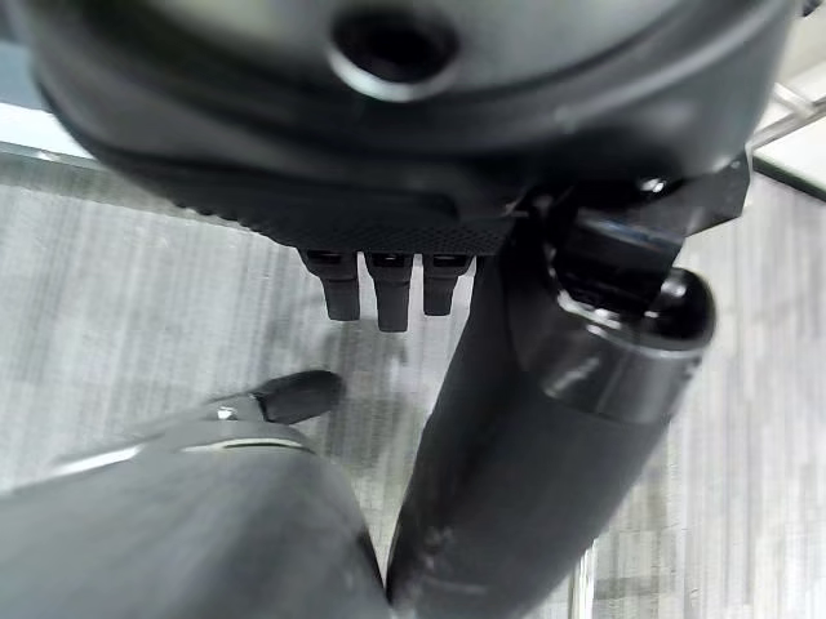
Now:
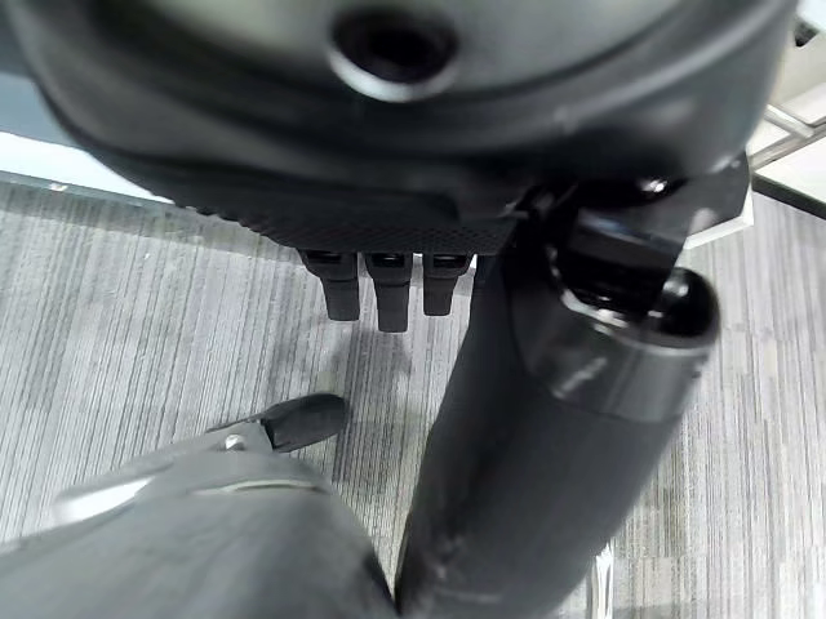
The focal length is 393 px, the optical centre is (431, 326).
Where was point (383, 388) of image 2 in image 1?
[377, 366]
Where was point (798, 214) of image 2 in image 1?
[795, 196]
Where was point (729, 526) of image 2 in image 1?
[709, 502]
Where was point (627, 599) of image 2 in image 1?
[609, 570]
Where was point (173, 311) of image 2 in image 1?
[165, 286]
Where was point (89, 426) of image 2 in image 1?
[81, 399]
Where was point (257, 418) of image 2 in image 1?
[250, 393]
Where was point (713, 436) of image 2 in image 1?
[697, 416]
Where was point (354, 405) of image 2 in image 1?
[347, 382]
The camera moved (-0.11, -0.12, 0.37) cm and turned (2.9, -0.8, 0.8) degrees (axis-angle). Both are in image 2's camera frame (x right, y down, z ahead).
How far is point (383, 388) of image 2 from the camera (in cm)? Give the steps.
In image 1: (377, 366)
Lens distortion: small
Without the rotation = (377, 366) rotated by (-2.9, 0.8, -0.8) degrees = (383, 387)
Disparity in y = 387 - 388 = -1 px, too small to triangulate
Depth ≈ 63.5 cm
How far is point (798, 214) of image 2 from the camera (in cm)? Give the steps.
In image 1: (795, 196)
Lens distortion: small
Without the rotation = (795, 196) rotated by (-2.9, 0.8, -0.8) degrees = (798, 211)
Disparity in y = 211 - 214 = -3 px, too small to triangulate
Depth ≈ 103.3 cm
